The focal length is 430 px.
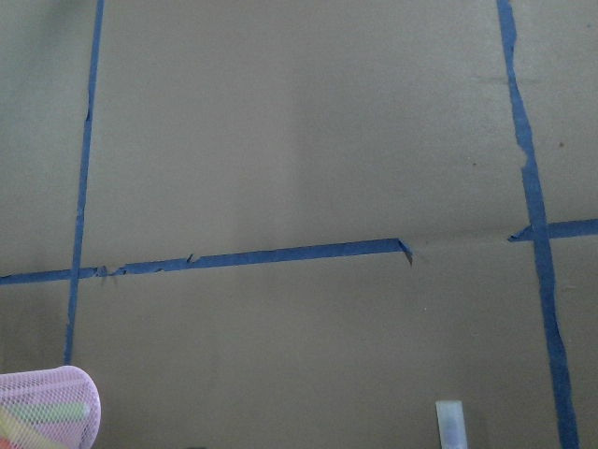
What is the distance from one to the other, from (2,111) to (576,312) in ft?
1.989

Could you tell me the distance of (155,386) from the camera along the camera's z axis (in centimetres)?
35.9

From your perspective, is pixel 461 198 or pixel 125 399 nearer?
pixel 461 198

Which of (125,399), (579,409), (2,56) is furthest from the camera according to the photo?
(2,56)

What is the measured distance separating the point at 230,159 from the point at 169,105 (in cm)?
9.5

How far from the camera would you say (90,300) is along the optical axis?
1.319 ft

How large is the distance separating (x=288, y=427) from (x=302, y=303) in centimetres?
8.9

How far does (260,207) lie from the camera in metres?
0.360

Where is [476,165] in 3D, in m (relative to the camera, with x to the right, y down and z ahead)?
(0.125, -0.041, 0.306)

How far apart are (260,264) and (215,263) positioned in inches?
1.64

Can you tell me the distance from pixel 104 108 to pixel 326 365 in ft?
1.126

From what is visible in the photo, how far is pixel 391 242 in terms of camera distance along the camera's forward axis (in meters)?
0.315

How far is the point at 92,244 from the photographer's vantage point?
41.5cm

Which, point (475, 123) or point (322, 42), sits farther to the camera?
point (322, 42)

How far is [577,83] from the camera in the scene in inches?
11.55

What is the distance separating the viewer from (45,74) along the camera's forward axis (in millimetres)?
494

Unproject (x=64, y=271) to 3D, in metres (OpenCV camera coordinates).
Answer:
(-0.229, 0.047, 0.421)

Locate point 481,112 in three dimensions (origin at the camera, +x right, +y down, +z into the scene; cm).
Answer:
(13.1, -8.0, 31.2)

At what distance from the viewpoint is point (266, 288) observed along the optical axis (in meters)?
0.342

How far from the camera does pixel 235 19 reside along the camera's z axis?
41.1cm

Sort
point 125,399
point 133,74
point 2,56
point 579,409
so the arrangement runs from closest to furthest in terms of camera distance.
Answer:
point 579,409
point 125,399
point 133,74
point 2,56

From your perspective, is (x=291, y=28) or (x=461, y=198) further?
(x=291, y=28)

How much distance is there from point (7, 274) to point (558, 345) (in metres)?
0.499
